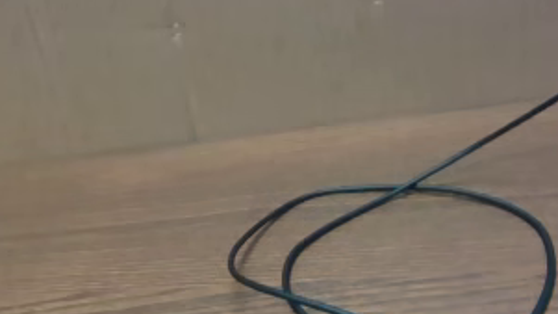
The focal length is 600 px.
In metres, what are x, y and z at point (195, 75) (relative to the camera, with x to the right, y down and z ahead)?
(-0.087, -0.083, 0.625)

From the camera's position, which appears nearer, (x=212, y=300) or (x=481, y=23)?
(x=212, y=300)

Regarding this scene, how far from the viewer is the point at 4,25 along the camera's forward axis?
61.6cm

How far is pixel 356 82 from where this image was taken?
61.7 centimetres

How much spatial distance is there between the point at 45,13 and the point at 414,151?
15.31 inches

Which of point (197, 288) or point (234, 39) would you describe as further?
point (234, 39)

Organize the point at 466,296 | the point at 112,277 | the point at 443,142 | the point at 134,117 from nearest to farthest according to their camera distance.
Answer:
the point at 466,296
the point at 112,277
the point at 443,142
the point at 134,117

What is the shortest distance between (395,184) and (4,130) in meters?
0.44

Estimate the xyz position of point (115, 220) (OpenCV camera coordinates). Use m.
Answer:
(-0.146, 0.056, 0.523)

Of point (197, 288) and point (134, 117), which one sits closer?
point (197, 288)

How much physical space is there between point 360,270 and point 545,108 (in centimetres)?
25.2

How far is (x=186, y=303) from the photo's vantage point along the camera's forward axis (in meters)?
0.40

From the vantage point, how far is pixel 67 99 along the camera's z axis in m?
0.65

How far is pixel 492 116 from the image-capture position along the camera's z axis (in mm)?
594

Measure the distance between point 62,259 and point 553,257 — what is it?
0.36m

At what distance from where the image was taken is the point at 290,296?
37.4cm

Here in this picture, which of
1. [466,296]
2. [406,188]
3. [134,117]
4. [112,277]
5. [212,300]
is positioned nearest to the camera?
[466,296]

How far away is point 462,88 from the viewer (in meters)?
0.61

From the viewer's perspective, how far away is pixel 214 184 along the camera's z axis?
555 mm

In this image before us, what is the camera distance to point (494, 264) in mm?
400

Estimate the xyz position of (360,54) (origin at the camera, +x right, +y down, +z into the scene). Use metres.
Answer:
(0.074, -0.095, 0.606)

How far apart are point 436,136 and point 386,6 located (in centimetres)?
12.7

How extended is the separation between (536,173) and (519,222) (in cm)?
6.8
